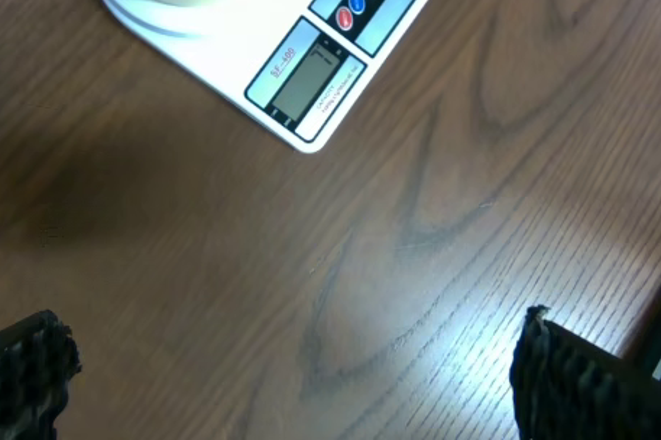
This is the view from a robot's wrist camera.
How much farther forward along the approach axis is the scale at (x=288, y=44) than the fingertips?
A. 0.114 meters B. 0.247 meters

B

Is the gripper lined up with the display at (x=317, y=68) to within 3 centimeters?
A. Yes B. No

A

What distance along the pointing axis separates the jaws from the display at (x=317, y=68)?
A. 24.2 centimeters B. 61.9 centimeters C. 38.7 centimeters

A

